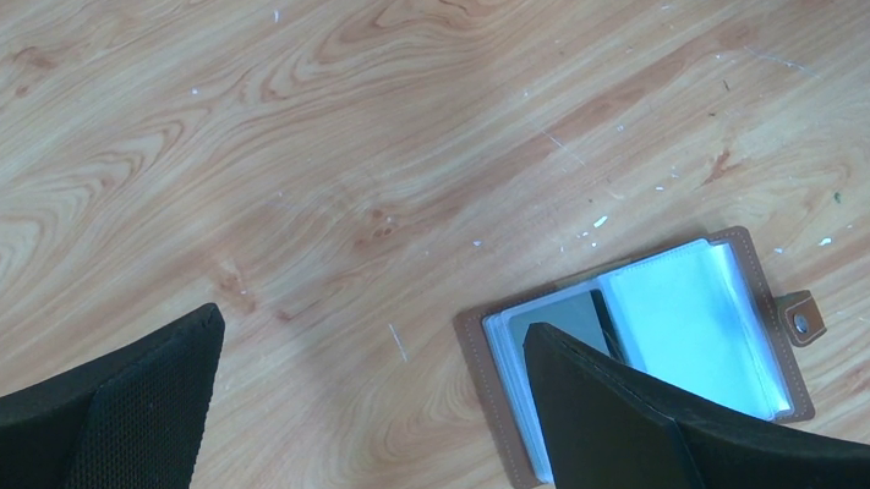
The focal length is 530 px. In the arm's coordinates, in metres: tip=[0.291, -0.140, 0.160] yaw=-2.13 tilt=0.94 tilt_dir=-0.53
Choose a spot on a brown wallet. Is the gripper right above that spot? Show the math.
Brown wallet: pixel (788, 313)
Where the gripper would land: (386, 309)
Error right in the image ≈ 0.193 m
Error up in the image ≈ 0.003 m
Image right, in the arm's axes = (cos(yaw), sin(yaw)) = (cos(-2.13), sin(-2.13)) = (-0.531, -0.848)
Image up, in the arm's axes = (-sin(yaw), cos(yaw)) = (0.848, -0.531)
Move = error right × image right + error up × image up = 0.193 × (-0.531, -0.848) + 0.003 × (0.848, -0.531) = (-0.100, -0.165) m
Goal = tip + move = (0.291, -0.140) + (-0.100, -0.165) = (0.191, -0.305) m
Distance to move = √((-0.100)² + (-0.165)²) = 0.193 m
Lined up (within 0.02 m)? 0.193 ≥ 0.02, so no
